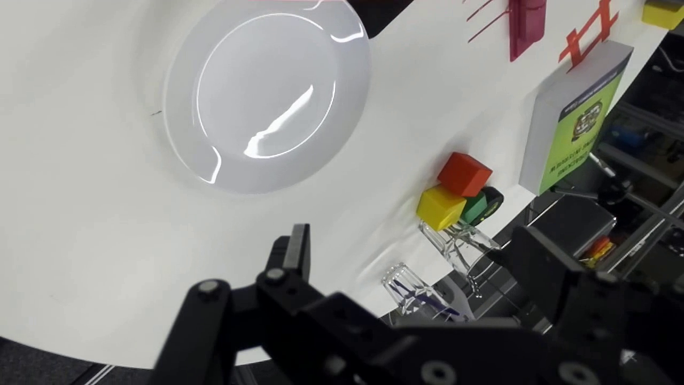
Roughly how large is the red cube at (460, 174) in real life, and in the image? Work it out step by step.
Real span ≈ 6.6 cm
Edge pixels: (445, 164), (481, 188)
Span in the image = sqrt((481 - 445)^2 + (188 - 164)^2) = 43 px
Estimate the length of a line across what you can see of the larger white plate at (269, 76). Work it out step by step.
Real span ≈ 17.9 cm
Edge pixels: (164, 96), (366, 96)
Span in the image = 366 - 164 = 202 px
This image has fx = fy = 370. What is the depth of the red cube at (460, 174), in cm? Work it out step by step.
Distance = focal length * real span / span in the image = 370 * 6.6 / 43 = 56.8 cm
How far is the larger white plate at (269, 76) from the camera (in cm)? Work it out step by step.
Distance = focal length * real span / span in the image = 370 * 17.9 / 202 = 32.8 cm
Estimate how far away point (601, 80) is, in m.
0.594
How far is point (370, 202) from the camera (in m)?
0.508
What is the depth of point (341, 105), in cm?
35.7
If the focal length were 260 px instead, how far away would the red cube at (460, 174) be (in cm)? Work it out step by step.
Distance = focal length * real span / span in the image = 260 * 6.6 / 43 = 39.9 cm
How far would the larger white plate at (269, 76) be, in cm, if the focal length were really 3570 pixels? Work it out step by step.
Distance = focal length * real span / span in the image = 3570 * 17.9 / 202 = 316.4 cm
